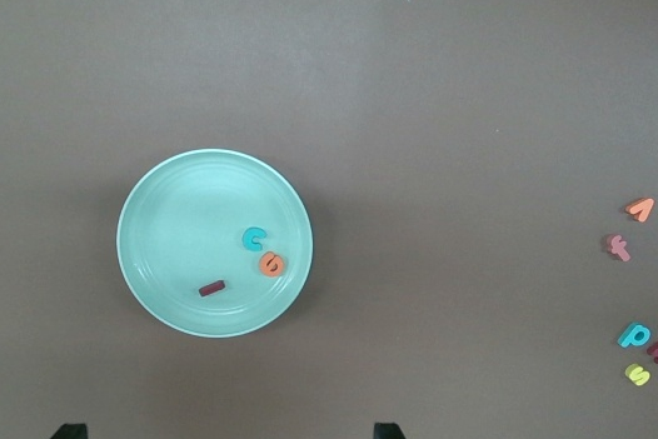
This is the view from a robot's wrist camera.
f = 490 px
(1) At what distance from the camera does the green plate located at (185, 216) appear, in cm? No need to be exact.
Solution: It's about 50 cm away.
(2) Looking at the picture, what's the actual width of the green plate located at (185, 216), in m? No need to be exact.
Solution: Around 0.20 m across.
